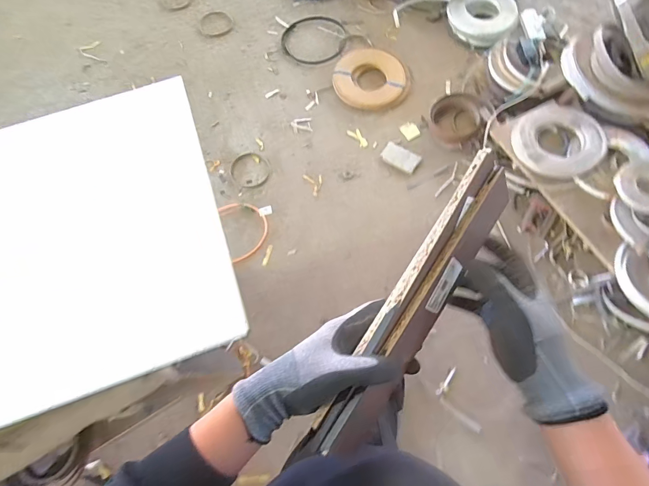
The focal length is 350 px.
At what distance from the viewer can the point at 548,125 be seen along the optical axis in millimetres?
1506

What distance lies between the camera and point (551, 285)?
1499mm

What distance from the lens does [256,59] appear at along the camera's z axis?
6.293ft

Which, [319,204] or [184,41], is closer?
[319,204]

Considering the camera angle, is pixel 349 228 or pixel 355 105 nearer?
pixel 349 228

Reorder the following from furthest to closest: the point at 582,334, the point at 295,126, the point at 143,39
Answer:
the point at 143,39 > the point at 295,126 > the point at 582,334

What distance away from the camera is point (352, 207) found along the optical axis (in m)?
1.633

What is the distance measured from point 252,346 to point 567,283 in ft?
4.397

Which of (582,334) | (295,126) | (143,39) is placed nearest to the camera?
(582,334)

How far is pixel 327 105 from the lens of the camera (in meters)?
1.819

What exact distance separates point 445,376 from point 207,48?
2028mm

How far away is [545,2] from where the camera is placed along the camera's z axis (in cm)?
203.2

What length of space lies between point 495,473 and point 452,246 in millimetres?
1257

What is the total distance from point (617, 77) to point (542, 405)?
1062 mm

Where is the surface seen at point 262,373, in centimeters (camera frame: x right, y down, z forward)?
(-6.0, 12.7, 34.2)

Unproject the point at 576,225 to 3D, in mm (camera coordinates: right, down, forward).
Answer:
(1003, -69, 1400)

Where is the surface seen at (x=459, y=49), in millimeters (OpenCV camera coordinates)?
(748, -1079, 1951)

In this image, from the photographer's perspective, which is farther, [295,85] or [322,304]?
[295,85]

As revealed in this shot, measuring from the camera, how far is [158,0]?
2.069 meters

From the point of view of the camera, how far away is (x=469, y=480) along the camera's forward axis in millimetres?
1233

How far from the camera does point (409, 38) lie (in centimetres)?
196.6

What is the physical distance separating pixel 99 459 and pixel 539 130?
2.197 meters

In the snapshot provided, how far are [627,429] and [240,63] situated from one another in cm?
234.7
